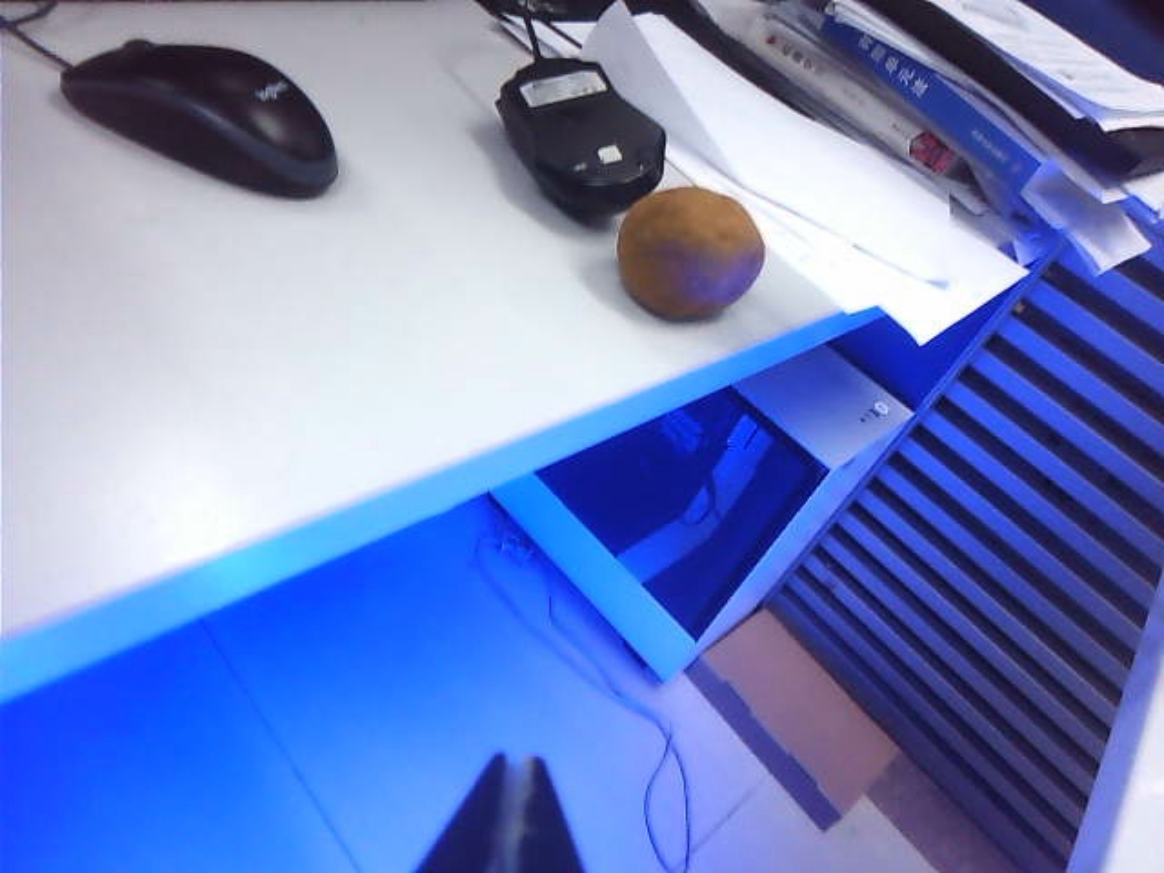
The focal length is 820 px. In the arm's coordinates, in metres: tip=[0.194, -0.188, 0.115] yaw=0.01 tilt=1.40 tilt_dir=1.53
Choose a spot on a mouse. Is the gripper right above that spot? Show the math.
Mouse: pixel (211, 108)
Going straight down, the gripper lands: below the picture
Offset right in the picture ~ -0.134 m
Offset up in the picture ~ 0.279 m
Picture right, in the arm's axes = (cos(yaw), sin(yaw)) = (cos(0.01), sin(0.01)) = (1.000, 0.010)
Picture up, in the arm's axes = (-sin(yaw), cos(yaw)) = (-0.010, 1.000)
Move = offset right * picture right + offset up * picture up = -0.134 * (1.000, 0.010) + 0.279 * (-0.010, 1.000) = (-0.137, 0.278) m
Target = tip + move = (0.194, -0.188) + (-0.137, 0.278) = (0.057, 0.090) m
Length of the move = sqrt((-0.137)**2 + 0.278**2) = 0.310 m
Lined up (within 0.02 m)? 0.310 >= 0.02, so no
